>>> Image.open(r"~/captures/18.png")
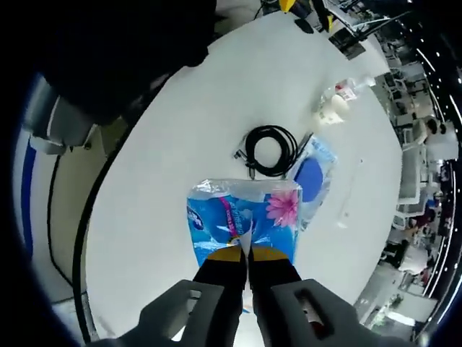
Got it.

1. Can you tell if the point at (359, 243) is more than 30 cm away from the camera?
yes
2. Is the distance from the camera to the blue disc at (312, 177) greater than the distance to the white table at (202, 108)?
yes
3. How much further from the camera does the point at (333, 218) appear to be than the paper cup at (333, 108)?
Seen from the camera, the point at (333, 218) lies further off than the paper cup at (333, 108) by about 9.1 cm.
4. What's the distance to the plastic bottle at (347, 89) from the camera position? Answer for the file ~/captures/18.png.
Looking through the camera, the plastic bottle at (347, 89) is about 27.7 cm away.
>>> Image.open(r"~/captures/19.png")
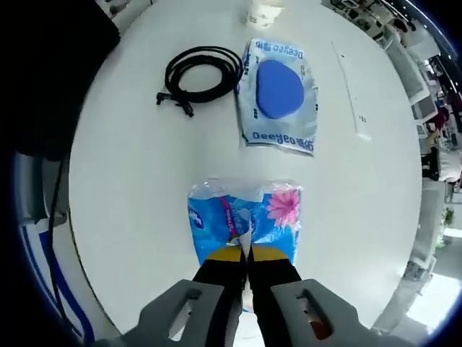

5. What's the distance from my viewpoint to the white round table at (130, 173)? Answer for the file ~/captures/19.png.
Relative to the camera, the white round table at (130, 173) sits at a depth of 17.4 cm.
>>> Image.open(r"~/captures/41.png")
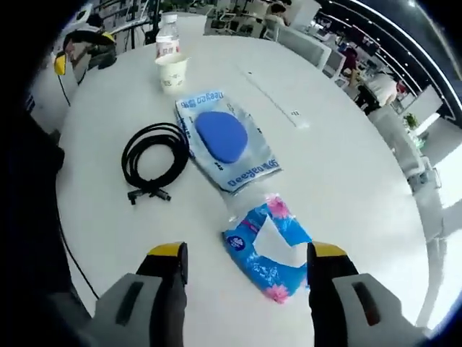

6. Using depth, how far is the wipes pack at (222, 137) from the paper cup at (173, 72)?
The estimated distance from the paper cup at (173, 72) to the wipes pack at (222, 137) is 18.1 cm.
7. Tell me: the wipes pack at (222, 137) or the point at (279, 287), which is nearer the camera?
Between the wipes pack at (222, 137) and the point at (279, 287), the lens is nearest to the point at (279, 287).
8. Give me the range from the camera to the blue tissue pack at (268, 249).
The estimated depth of the blue tissue pack at (268, 249) from the camera is 13.7 cm.
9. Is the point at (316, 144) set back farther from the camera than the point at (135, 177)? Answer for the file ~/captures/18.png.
yes
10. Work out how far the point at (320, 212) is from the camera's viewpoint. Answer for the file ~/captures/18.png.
The point at (320, 212) appears at a camera distance of 36.4 cm.
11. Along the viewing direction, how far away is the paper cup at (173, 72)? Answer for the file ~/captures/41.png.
Looking through the camera, the paper cup at (173, 72) is about 23.4 cm away.
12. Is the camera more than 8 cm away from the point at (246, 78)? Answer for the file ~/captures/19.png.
yes
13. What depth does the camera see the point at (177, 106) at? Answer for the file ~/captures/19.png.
The camera sees the point at (177, 106) at a depth of 18.6 cm.
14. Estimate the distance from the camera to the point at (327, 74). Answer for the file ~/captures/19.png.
Relative to the camera, the point at (327, 74) sits at a depth of 24.1 cm.
